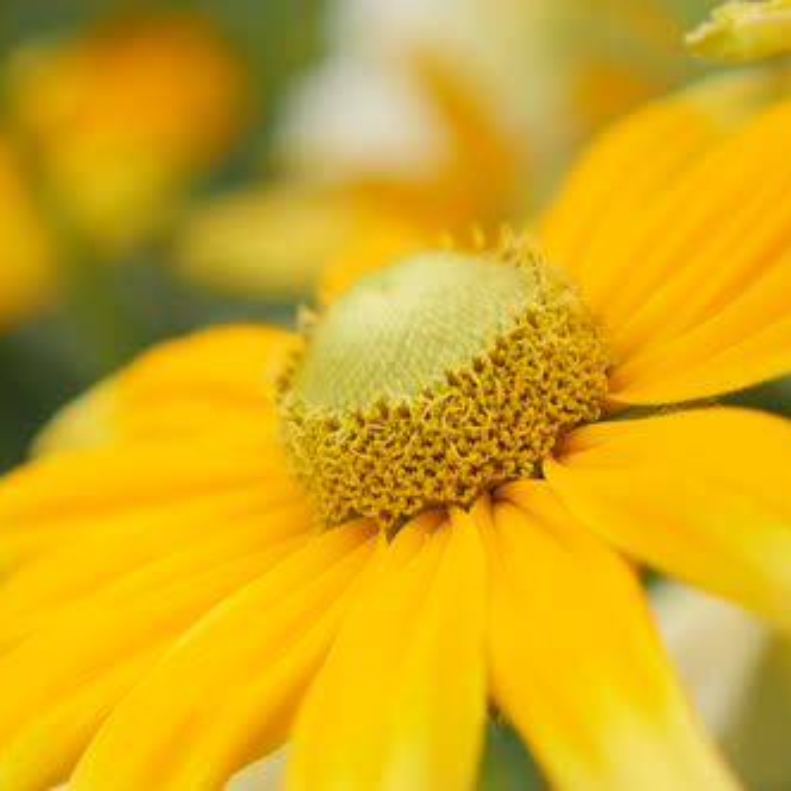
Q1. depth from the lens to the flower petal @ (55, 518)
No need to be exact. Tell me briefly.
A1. 180 millimeters, roughly.

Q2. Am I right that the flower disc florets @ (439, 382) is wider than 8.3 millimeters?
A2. Yes.

